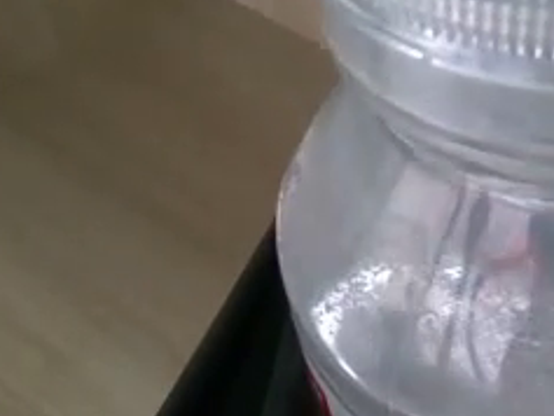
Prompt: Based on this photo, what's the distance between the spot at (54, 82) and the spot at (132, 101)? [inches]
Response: 2.1

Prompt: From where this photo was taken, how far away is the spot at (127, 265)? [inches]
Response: 15.0

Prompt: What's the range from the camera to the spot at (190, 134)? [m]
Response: 0.433

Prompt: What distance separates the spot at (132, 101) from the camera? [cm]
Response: 45.9

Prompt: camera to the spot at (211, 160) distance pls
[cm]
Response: 41.7

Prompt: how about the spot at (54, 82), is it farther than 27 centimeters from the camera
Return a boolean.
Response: True

